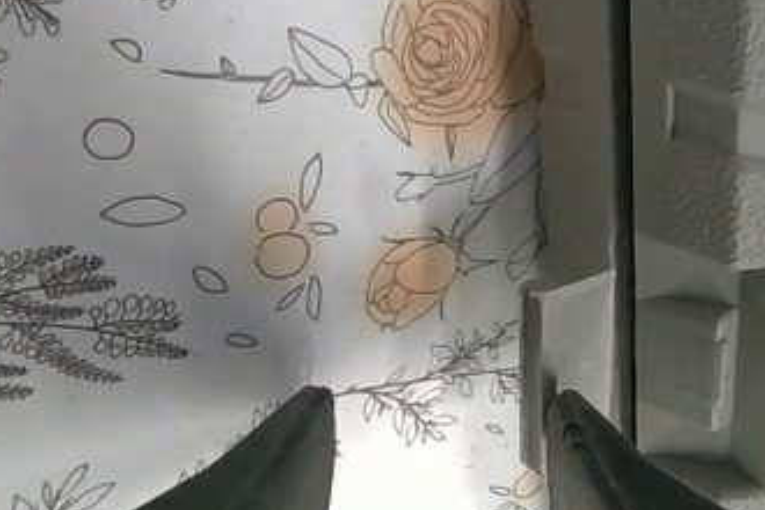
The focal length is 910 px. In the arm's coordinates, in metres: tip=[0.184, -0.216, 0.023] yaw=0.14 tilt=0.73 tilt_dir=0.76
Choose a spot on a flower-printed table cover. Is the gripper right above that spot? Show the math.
Flower-printed table cover: at (124, 52)
Spot straight below the gripper: (385, 368)
Offset right in the picture ~ -0.037 m
Offset up in the picture ~ 0.060 m
Picture right, in the arm's axes = (cos(yaw), sin(yaw)) = (cos(0.14), sin(0.14)) = (0.990, 0.140)
Picture up, in the arm's axes = (-sin(yaw), cos(yaw)) = (-0.140, 0.990)
Move = offset right * picture right + offset up * picture up = -0.037 * (0.990, 0.140) + 0.060 * (-0.140, 0.990) = (-0.045, 0.054) m
Goal = tip + move = (0.184, -0.216) + (-0.045, 0.054) = (0.139, -0.162) m
Distance to move = sqrt((-0.045)**2 + 0.054**2) = 0.070 m
Lined up (within 0.02 m)? 0.070 >= 0.02, so no
